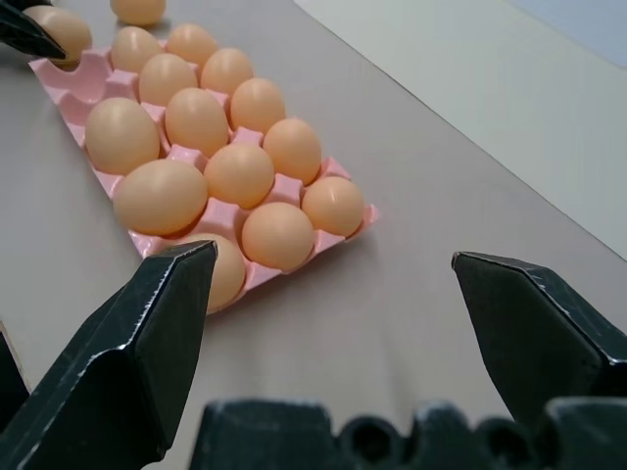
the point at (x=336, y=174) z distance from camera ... 26 centimeters.
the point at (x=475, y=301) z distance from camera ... 9 centimeters.
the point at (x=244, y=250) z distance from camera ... 21 centimeters.
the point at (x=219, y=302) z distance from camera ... 19 centimeters.
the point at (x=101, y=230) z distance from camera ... 23 centimeters.
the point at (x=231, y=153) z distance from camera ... 23 centimeters.
